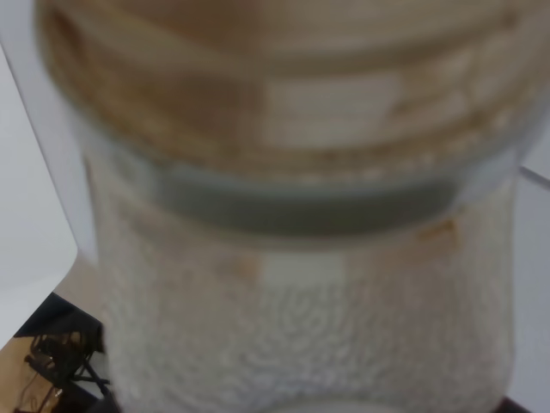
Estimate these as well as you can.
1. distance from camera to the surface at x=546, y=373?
28.6 cm
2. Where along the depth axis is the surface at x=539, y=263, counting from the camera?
26.9 cm
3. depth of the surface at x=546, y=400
29.2 cm
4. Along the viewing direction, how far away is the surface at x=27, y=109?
30.3 cm
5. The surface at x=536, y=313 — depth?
27.6 cm
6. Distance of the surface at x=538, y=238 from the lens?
26.8 cm
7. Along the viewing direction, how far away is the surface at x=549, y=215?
26.0 cm
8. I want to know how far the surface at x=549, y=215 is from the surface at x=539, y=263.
2.7 cm
